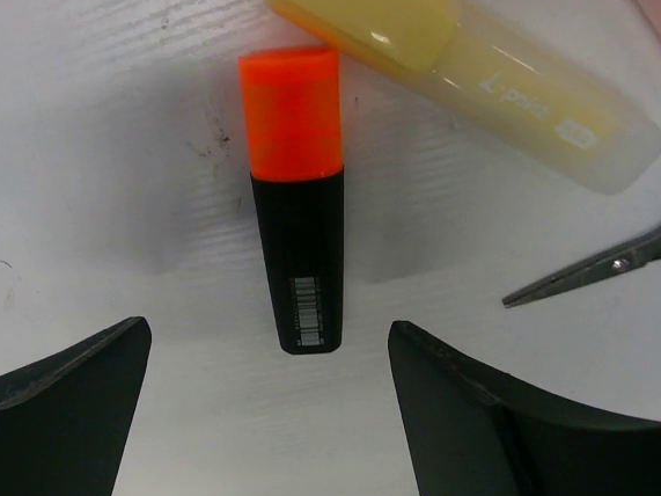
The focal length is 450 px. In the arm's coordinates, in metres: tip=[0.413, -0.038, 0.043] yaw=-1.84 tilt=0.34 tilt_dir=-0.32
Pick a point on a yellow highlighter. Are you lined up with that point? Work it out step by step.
Yellow highlighter: at (431, 39)
Going straight down, the gripper lands at: (270, 305)
Error right in the picture ≈ 0.040 m
Error up in the picture ≈ 0.085 m
Picture right, in the arm's axes = (cos(yaw), sin(yaw)) = (cos(-1.84), sin(-1.84)) = (-0.266, -0.964)
Picture up, in the arm's axes = (-sin(yaw), cos(yaw)) = (0.964, -0.266)
Move = error right · picture right + error up · picture up = 0.040 · (-0.266, -0.964) + 0.085 · (0.964, -0.266) = (0.071, -0.061) m
Goal = tip + move = (0.413, -0.038) + (0.071, -0.061) = (0.484, -0.099) m
Distance to move = √(0.071² + (-0.061)²) = 0.094 m
Lined up (within 0.02 m)? 0.094 ≥ 0.02, so no
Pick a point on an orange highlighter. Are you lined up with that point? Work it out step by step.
Orange highlighter: at (288, 84)
Going straight down, the gripper lands at: (270, 305)
Error right in the picture ≈ 0.005 m
Error up in the picture ≈ 0.074 m
Picture right, in the arm's axes = (cos(yaw), sin(yaw)) = (cos(-1.84), sin(-1.84)) = (-0.266, -0.964)
Picture up, in the arm's axes = (-sin(yaw), cos(yaw)) = (0.964, -0.266)
Move = error right · picture right + error up · picture up = 0.005 · (-0.266, -0.964) + 0.074 · (0.964, -0.266) = (0.070, -0.025) m
Goal = tip + move = (0.413, -0.038) + (0.070, -0.025) = (0.483, -0.063) m
Distance to move = √(0.070² + (-0.025)²) = 0.074 m
Lined up (within 0.02 m)? 0.074 ≥ 0.02, so no
